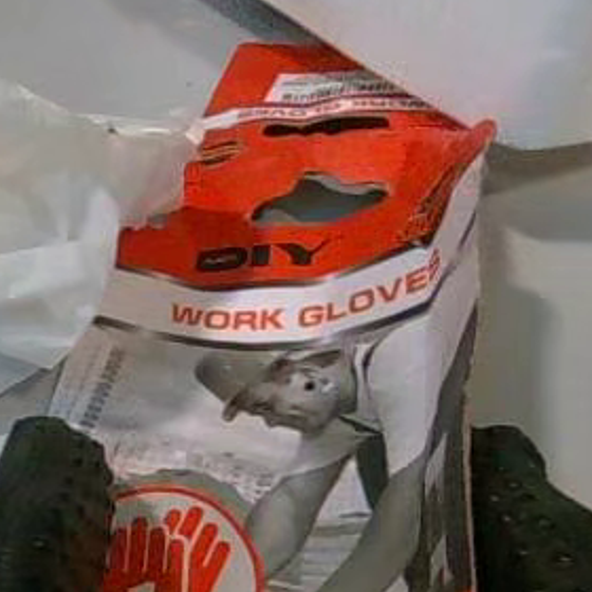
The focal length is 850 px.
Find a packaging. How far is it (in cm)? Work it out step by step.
Pixel: (269, 368)
Edges: (58, 393), (464, 407)
Apparent size = √((464 - 58)² + (407 - 393)²) = 406 px
Actual size ≈ 5.1 cm
Distance from the camera = focal length × actual size / apparent size = 850 × 5.1 / 406 = 10.7 cm
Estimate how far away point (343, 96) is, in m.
0.16
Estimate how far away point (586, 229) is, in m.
0.13
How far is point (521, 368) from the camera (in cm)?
10.7
